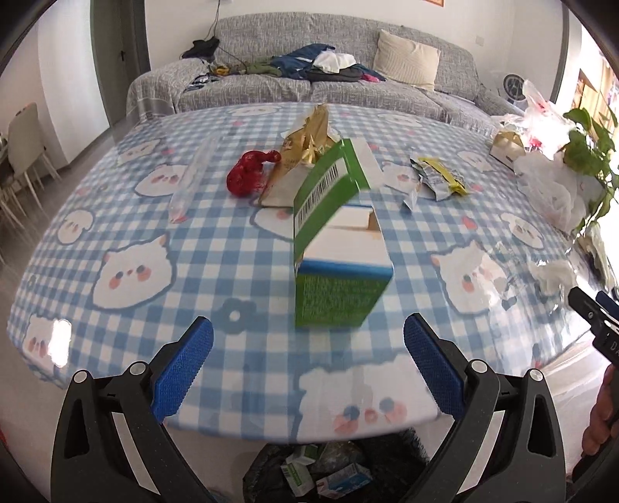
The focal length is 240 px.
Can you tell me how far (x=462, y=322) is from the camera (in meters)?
0.17

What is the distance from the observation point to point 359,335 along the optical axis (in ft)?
0.53

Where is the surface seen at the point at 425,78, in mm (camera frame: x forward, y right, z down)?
(1082, 765, -1136)

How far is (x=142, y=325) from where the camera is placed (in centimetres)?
15.5

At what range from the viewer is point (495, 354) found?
146 millimetres

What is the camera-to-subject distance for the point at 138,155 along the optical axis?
1.099ft

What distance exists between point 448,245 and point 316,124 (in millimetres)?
195

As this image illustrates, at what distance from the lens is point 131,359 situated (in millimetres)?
135

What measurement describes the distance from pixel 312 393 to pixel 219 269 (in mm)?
123

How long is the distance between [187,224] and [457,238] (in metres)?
0.29

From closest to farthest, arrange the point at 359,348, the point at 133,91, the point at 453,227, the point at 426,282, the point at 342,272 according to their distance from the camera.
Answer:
1. the point at 342,272
2. the point at 359,348
3. the point at 426,282
4. the point at 453,227
5. the point at 133,91

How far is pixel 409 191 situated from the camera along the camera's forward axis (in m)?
0.28

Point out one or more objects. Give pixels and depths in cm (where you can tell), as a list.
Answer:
- open green-and-white carton (341, 266): 10.8 cm
- bin (330, 468)
- small sachets (439, 178): 27.2 cm
- sofa (270, 89): 83.6 cm
- red crumpled wrapper (249, 174): 24.6 cm
- gold foil bag (305, 142)

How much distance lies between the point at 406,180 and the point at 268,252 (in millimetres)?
212

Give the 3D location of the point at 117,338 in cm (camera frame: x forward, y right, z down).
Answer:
(14.3, -16.0, 7.1)

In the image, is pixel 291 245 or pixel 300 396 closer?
pixel 300 396

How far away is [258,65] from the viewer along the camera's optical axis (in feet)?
3.42

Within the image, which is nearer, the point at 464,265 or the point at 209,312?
the point at 209,312
